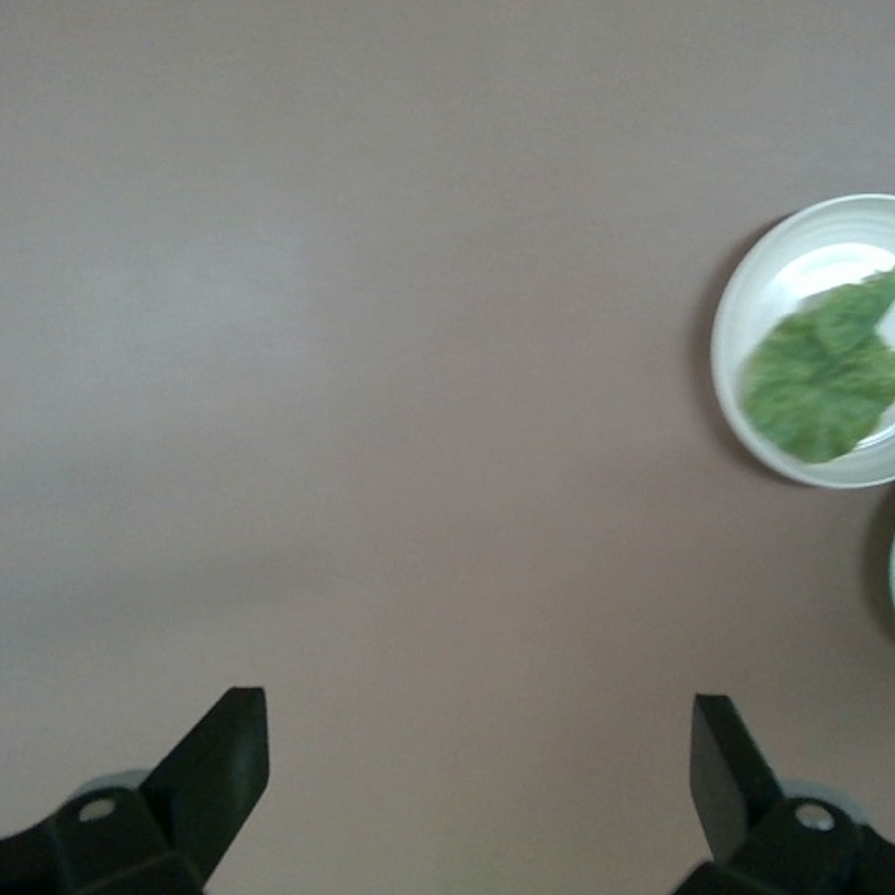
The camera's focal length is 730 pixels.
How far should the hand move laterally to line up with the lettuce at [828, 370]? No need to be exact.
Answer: 22 cm to the right
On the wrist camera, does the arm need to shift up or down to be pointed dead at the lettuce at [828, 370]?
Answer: up
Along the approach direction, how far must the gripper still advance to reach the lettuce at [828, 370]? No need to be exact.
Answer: 35 cm
